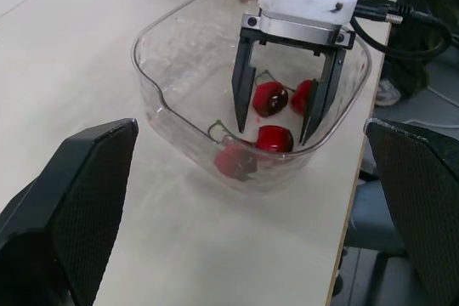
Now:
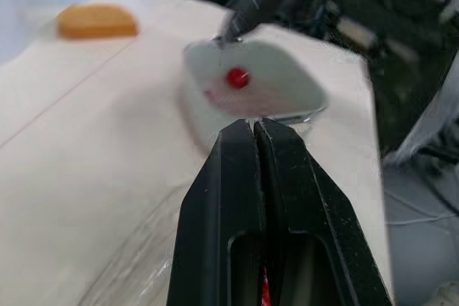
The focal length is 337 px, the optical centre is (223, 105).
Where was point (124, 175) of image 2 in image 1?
[149, 2]
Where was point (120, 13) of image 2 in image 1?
out of view
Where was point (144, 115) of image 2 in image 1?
out of view
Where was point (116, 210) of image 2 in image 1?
[140, 22]
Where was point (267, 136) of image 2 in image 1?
on the gripper
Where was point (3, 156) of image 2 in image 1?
out of view
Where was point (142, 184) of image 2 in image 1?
[163, 8]
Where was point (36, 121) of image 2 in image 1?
out of view
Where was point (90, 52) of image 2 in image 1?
out of view
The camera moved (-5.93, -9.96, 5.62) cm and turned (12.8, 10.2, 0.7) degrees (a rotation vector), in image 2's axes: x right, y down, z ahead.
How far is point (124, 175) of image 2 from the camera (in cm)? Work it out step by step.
Match in image 1: (149, 2)
Lens distortion: small
Corrected for the turn = (149, 2) rotated by (-12.8, -10.2, -0.7) degrees = (86, 78)
Parallax in y = 78 - 175 = -97 px
Pixels from centre = 78 - 105 = -27 px
Depth = (focal length × move down - pixels from centre × move ahead) / parallax = (337 × (-9.96) - (-27) × 5.62) / (-97) = (-3356.52 - (-151.74)) / (-97) = -3204.78 / (-97) = 33.0 cm
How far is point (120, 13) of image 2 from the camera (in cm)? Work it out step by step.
Match in image 1: out of view, so can't triangulate
Depth by eye ≈ 54.0 cm
